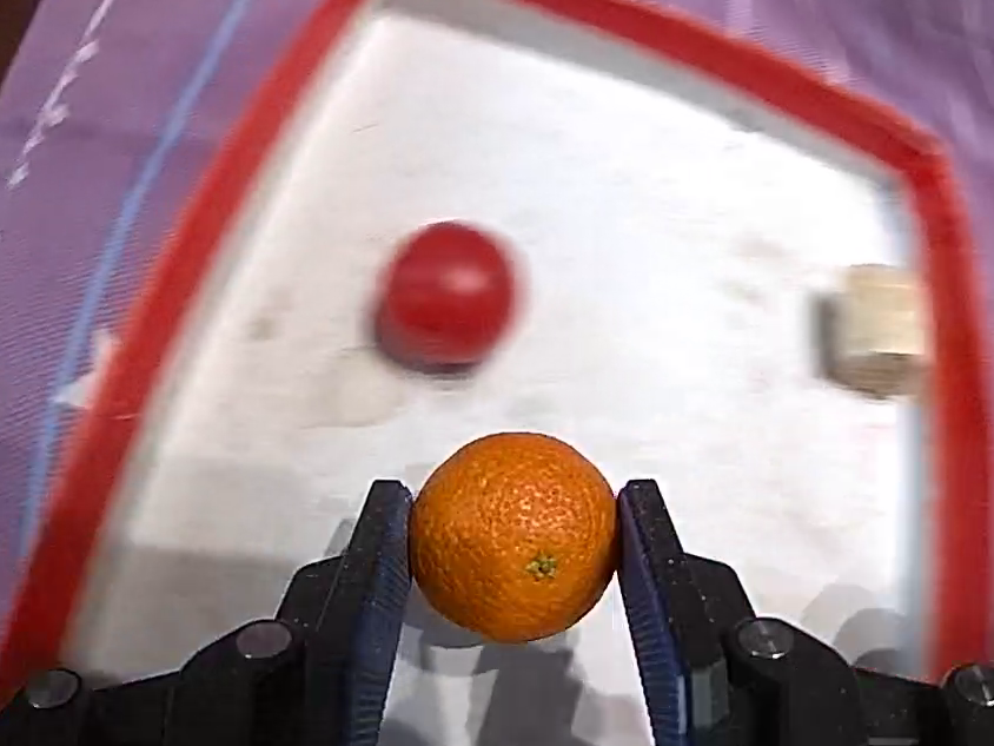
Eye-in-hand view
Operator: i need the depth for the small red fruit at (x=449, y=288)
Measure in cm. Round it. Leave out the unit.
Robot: 15
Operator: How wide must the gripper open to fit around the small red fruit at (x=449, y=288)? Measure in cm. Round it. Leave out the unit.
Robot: 3
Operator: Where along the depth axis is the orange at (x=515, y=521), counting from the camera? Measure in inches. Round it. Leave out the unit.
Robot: 4
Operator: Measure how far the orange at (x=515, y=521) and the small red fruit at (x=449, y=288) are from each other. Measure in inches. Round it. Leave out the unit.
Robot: 2
